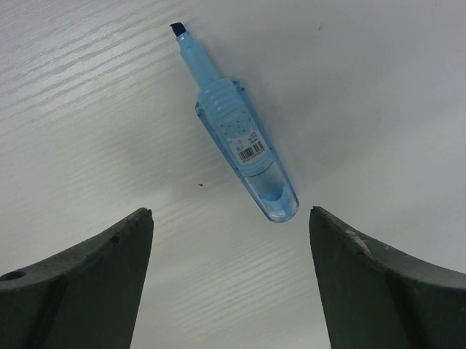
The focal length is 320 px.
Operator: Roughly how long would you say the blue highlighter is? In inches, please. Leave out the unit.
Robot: 4.5
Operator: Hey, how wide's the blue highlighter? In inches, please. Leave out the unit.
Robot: 1.0
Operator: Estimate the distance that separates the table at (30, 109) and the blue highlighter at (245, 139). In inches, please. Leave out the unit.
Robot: 4.1
